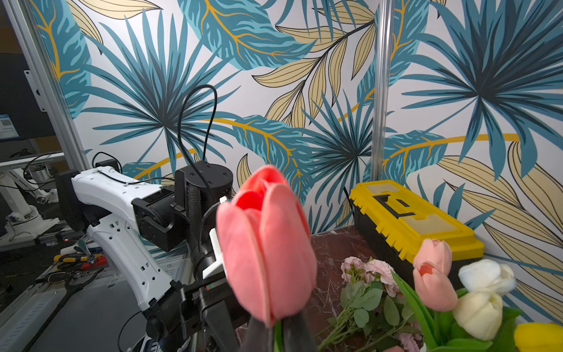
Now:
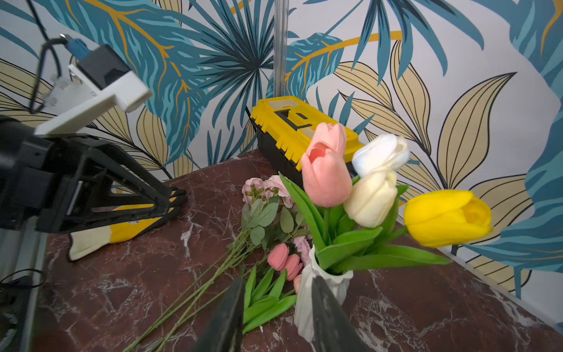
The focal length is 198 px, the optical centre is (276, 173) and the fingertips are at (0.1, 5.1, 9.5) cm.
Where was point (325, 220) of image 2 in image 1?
[435, 321]
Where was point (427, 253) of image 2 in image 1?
out of view
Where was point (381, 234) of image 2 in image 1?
[492, 347]
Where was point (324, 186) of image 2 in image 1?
[433, 295]
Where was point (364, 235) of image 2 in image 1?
[475, 345]
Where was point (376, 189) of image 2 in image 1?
[481, 308]
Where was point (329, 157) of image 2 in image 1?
[435, 276]
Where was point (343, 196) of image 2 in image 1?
[450, 305]
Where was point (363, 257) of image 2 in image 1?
out of view
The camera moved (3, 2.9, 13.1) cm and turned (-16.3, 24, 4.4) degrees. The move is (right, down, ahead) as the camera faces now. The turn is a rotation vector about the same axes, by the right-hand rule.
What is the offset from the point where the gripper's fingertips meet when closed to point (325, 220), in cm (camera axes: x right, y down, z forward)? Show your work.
In image 1: (435, 321)
Lens distortion: small
Corrected for the turn = (435, 321) rotated by (16.3, -24, -4.4) degrees = (323, 223)
Disparity in y = 223 - 220 = 3 px, too small to triangulate
Depth ≈ 17.9 cm
Right of the camera ≈ 4.4 cm
Down from the camera ≈ 4.0 cm
Offset = (right, down, depth) - fingertips = (4.4, 4.0, 17.9) - (0.1, 5.1, 9.5) = (4.3, -1.1, 8.4) cm
Between the fingers? no
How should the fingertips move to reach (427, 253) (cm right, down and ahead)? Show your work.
In image 1: out of view, so can't triangulate
Depth ≈ 16.0 cm
Right of the camera ≈ 12.2 cm
Down from the camera ≈ 6.0 cm
Offset = (right, down, depth) - fingertips = (12.2, 6.0, 16.0) - (0.1, 5.1, 9.5) = (12.1, 0.9, 6.5) cm
Between the fingers? no
